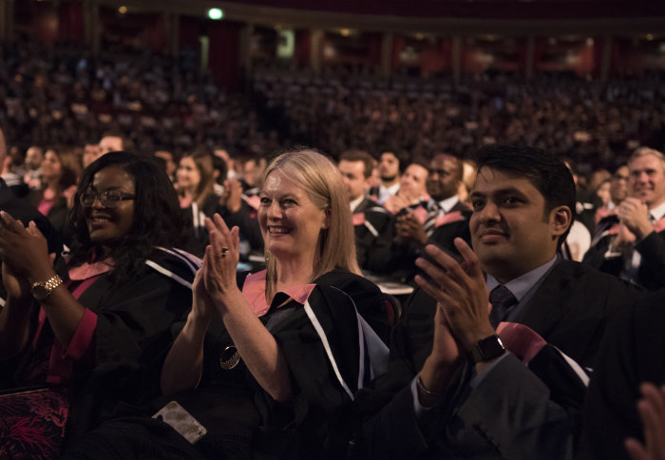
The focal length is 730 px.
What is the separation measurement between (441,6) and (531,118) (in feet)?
34.3

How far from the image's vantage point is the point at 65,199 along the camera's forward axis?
249 inches

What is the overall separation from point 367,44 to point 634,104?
14491 mm

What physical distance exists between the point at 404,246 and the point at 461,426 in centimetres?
364

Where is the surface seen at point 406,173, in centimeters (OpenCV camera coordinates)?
(69, -53, 683)

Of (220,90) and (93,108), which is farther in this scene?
(220,90)

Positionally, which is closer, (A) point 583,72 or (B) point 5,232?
(B) point 5,232

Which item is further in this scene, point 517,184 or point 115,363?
point 115,363

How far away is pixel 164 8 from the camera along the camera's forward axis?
1193 inches

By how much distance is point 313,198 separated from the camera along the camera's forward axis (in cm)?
261

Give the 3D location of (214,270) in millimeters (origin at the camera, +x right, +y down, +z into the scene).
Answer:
(-337, 115, 2072)

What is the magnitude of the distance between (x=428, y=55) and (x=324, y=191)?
3534 cm

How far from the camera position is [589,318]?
1.91 metres

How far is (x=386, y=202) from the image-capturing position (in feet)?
21.6

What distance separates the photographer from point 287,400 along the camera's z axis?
224cm

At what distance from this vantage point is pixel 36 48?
22.8m

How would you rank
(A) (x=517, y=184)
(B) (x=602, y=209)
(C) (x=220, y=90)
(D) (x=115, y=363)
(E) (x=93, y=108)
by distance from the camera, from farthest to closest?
(C) (x=220, y=90) > (E) (x=93, y=108) > (B) (x=602, y=209) > (D) (x=115, y=363) > (A) (x=517, y=184)

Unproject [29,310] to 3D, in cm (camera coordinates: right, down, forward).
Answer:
(-111, 29, 267)

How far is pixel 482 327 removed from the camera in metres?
1.70

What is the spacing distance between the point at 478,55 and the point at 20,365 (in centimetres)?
3586

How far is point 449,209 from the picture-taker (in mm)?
5738

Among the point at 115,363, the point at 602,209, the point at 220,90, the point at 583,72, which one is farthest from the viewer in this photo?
the point at 583,72

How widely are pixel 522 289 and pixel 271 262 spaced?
3.41 ft
